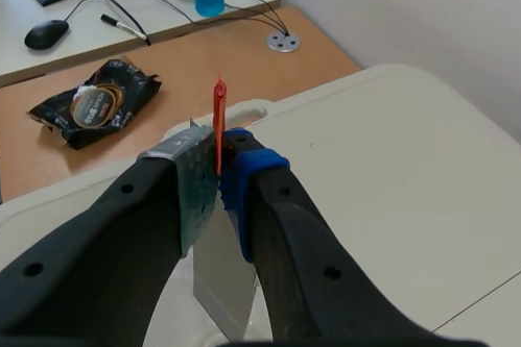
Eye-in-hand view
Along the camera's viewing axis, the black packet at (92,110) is 72.2 centimeters out.
